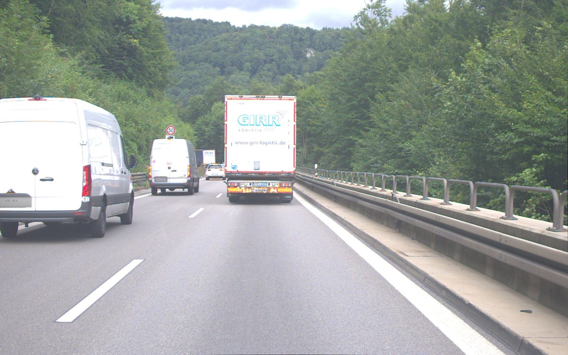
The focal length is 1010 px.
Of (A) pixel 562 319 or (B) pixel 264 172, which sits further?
(B) pixel 264 172

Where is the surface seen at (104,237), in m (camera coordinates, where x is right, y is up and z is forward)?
(-3.38, -1.20, 19.33)

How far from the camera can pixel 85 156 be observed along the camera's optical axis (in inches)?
683

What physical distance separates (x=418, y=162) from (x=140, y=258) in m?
38.2

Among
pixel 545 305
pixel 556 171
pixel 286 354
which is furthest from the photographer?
pixel 556 171

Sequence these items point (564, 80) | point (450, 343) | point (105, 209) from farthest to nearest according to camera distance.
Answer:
1. point (564, 80)
2. point (105, 209)
3. point (450, 343)

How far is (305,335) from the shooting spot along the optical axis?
8943 millimetres

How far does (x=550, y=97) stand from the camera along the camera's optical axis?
84.5 ft

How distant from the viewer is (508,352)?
825 centimetres

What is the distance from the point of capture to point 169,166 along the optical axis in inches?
1807

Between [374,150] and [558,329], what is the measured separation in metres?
66.0

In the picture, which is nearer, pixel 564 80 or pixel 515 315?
pixel 515 315

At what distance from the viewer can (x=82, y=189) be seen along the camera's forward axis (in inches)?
678

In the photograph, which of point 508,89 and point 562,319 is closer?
point 562,319

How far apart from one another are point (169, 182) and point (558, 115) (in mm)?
22578

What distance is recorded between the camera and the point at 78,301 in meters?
11.0

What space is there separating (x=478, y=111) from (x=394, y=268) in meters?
20.6

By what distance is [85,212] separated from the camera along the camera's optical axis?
1729 cm

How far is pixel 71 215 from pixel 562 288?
401 inches

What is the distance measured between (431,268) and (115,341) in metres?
6.18

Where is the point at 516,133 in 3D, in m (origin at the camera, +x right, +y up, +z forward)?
(7.32, 1.24, 31.57)

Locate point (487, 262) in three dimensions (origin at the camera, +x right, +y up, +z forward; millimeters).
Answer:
(2571, -1098, 12689)

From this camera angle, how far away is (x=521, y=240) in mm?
11048
